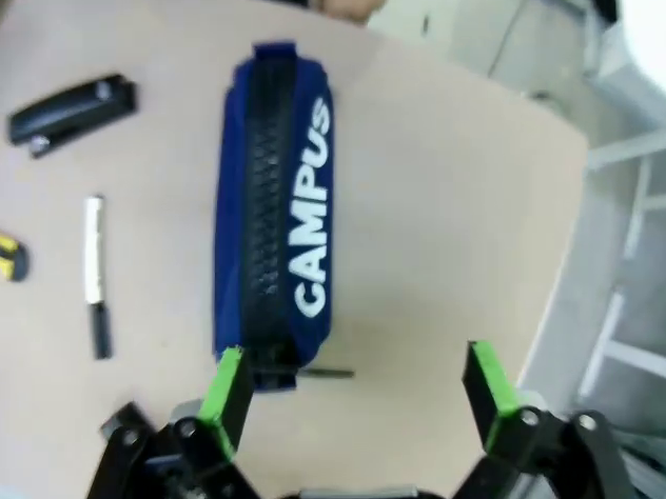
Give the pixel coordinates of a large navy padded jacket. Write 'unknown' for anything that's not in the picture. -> unknown
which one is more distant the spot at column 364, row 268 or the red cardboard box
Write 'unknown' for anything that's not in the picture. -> unknown
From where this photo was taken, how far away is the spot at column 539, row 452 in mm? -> ~83 millimeters.
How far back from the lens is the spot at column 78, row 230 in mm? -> ~282 millimeters.
